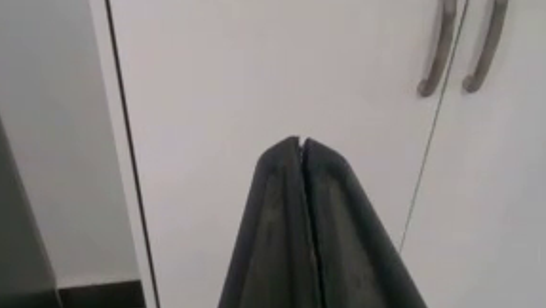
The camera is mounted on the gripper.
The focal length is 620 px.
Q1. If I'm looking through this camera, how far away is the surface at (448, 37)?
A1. That's 41.8 centimetres.

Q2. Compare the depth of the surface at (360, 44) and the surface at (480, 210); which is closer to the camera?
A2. The surface at (360, 44), I think.

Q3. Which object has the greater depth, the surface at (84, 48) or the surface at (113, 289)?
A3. The surface at (113, 289), I'd say.

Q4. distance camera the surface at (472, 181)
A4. Maybe 53.0 centimetres.

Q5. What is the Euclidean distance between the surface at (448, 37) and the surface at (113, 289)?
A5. They're about 66.0 centimetres apart.

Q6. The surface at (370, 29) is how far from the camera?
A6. That's 41.1 centimetres.

